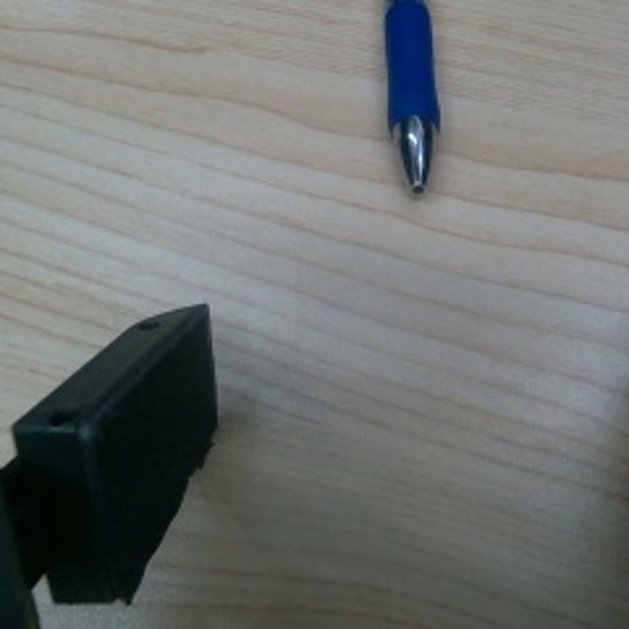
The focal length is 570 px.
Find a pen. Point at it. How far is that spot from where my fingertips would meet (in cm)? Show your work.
Where the fingertips would meet: pixel (432, 347), depth ≈ 11.2 cm
Pen: pixel (410, 32), depth ≈ 13.3 cm
Forward = object depth - fingertip depth = 13.3 - 11.2 = 2.1 cm
Right of the fingertips ≈ -0.3 cm
Down from the fingertips ≈ -7.3 cm
Distance = √(forward² + right² + down²) = √(2.1² + (-0.3)² + (-7.3)²) = 7.6 cm
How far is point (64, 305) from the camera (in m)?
0.113
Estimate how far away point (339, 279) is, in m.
0.116
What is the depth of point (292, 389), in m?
0.106
